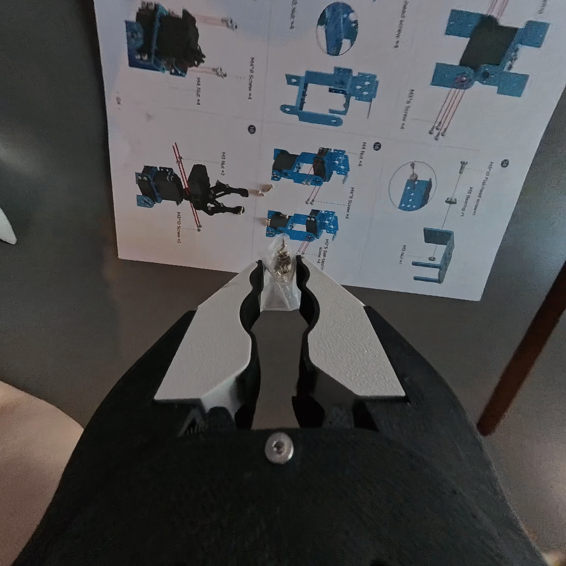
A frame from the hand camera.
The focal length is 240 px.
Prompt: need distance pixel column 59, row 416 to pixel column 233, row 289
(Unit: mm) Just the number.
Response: 253

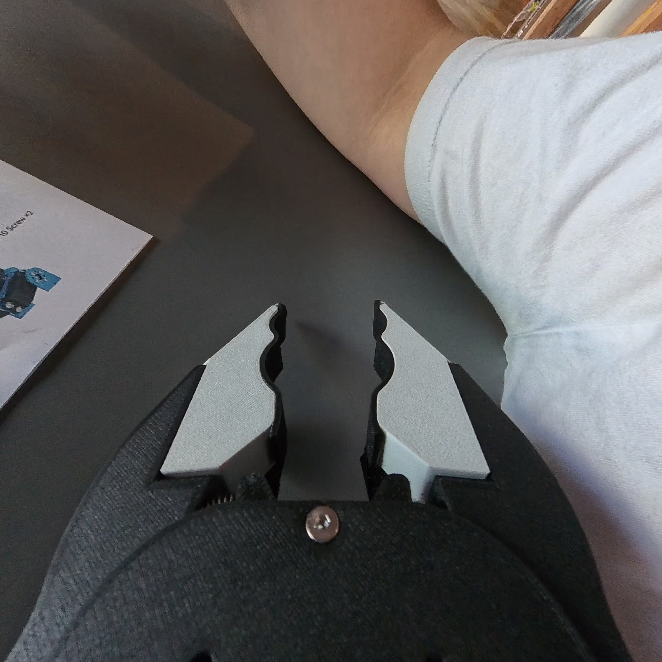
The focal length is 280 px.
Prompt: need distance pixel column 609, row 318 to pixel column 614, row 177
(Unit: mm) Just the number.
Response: 56

